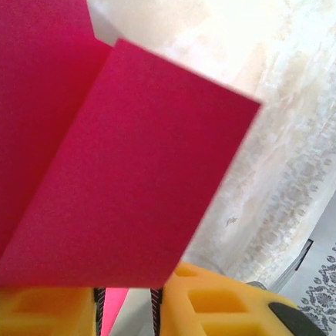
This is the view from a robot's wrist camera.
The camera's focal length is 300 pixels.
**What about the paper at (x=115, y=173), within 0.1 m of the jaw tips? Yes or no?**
Yes.

